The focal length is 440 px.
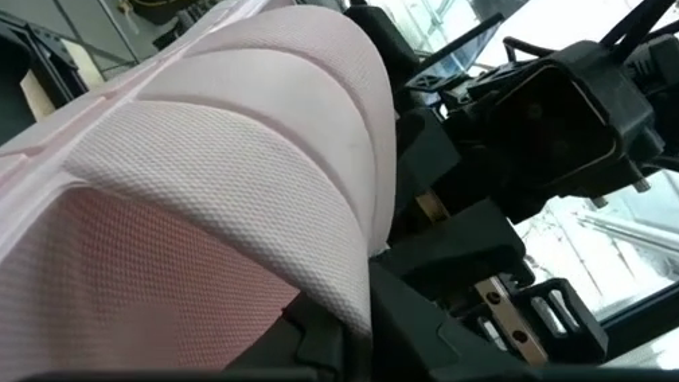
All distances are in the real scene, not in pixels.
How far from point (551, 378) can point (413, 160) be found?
0.15 meters

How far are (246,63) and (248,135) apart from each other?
0.02m

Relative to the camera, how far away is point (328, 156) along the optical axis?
0.324 ft

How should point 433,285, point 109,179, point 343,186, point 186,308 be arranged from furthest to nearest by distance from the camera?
point 433,285
point 186,308
point 343,186
point 109,179

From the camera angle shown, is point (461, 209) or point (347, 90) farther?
point (461, 209)

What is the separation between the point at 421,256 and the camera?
17.1 centimetres

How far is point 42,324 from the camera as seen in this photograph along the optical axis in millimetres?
100

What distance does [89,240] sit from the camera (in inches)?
4.29

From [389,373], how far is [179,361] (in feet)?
0.29

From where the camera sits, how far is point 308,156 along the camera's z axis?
0.09 m

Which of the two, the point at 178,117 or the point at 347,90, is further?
the point at 347,90

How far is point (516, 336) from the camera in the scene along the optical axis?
19.1 cm

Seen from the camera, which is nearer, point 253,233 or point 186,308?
point 253,233

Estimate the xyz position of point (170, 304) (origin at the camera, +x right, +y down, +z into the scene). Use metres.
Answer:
(-0.054, 0.036, 0.134)

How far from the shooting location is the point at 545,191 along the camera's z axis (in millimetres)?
191

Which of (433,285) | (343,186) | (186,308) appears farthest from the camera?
(433,285)

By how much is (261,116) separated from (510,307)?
0.15 metres

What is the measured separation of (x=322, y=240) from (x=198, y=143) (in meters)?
0.03

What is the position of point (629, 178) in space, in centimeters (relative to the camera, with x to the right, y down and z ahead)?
(11.7, -0.5, 18.4)

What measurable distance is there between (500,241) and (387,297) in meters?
0.11

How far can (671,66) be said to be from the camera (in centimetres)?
20.7

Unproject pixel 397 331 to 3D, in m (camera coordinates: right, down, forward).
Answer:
(0.009, 0.022, 0.070)

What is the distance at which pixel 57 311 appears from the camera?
105 millimetres
